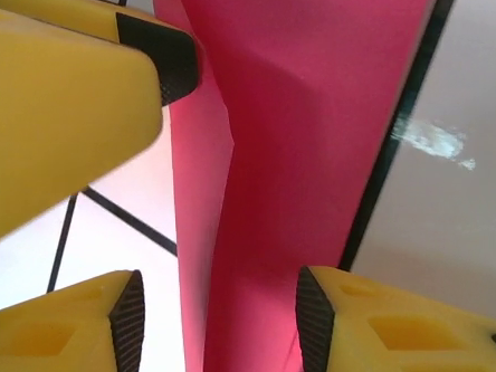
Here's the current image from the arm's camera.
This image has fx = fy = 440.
[request] The paper plane at (301, 79) is on the left or the right of the end effector?
[reply] Right
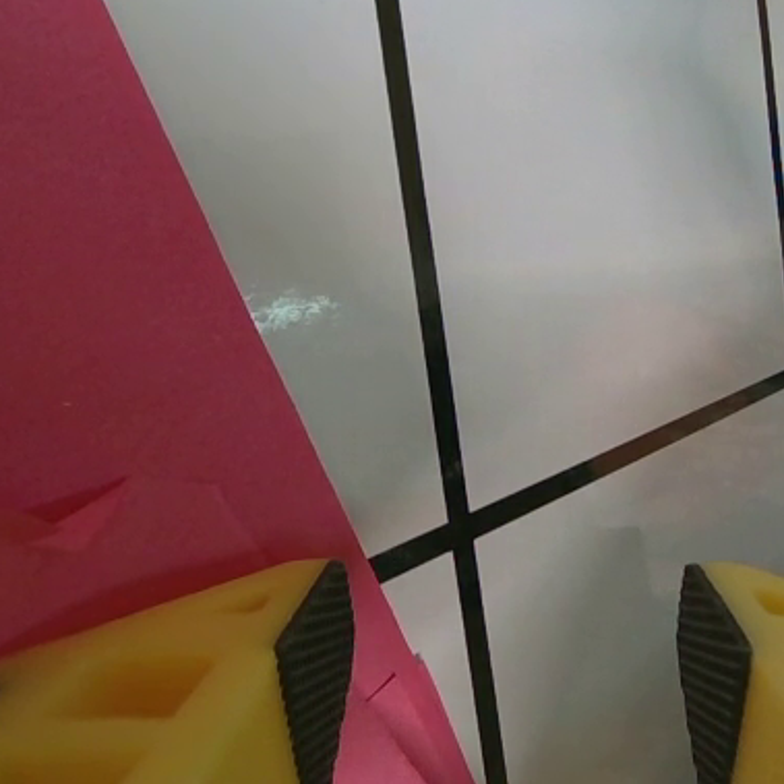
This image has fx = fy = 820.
[request] The paper at (29, 276) is on the left or the right of the end effector?
[reply] Left
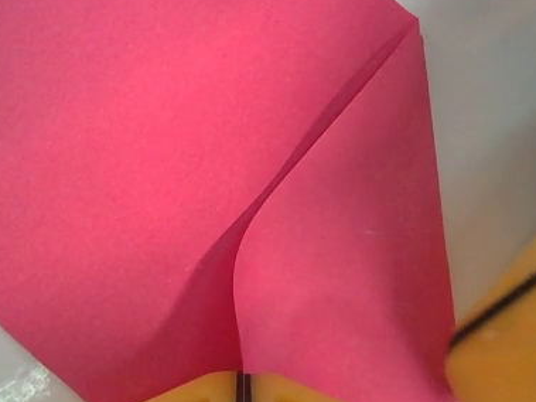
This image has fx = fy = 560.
[request] The paper at (112, 81) is on the left or the right of the end effector?
[reply] Left
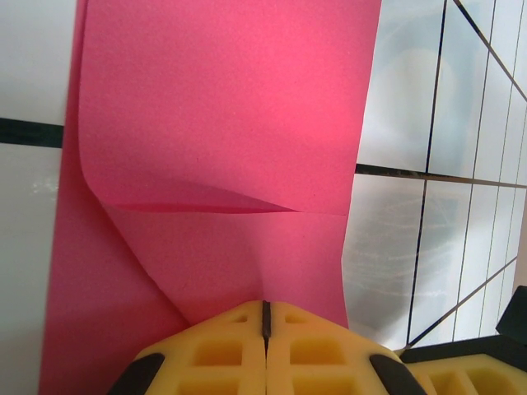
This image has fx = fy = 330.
[request] The pink paper at (223, 123) is on the left or the right of the end effector?
[reply] Left
